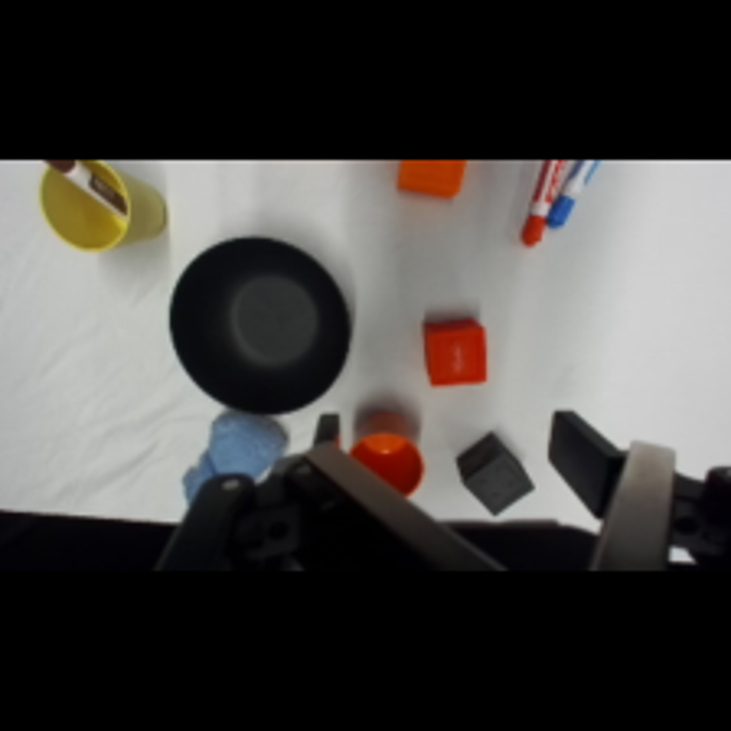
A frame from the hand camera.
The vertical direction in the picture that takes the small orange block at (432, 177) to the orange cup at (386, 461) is down.
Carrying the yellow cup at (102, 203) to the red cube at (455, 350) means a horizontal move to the right in the frame.
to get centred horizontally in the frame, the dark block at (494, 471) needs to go left.
